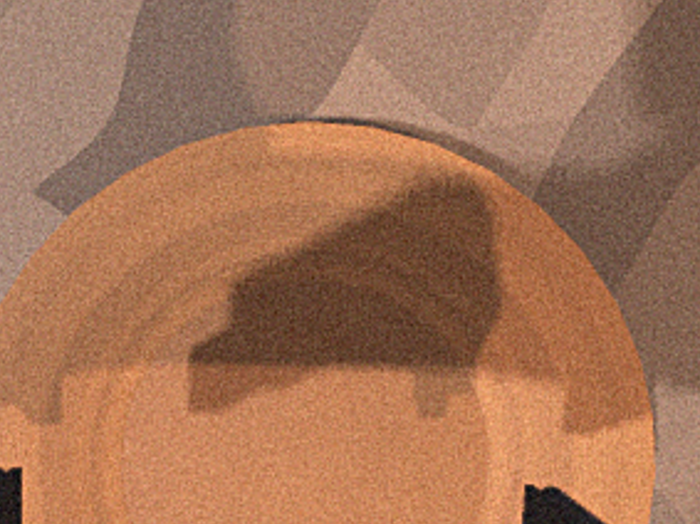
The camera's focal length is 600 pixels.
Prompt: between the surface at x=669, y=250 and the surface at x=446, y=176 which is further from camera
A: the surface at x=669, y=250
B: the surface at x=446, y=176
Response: A

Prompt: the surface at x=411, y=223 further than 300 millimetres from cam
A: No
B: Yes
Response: A

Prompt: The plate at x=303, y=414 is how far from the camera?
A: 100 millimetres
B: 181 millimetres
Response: B

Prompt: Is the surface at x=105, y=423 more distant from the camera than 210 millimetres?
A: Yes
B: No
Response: B

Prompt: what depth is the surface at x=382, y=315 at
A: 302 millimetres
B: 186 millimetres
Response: B

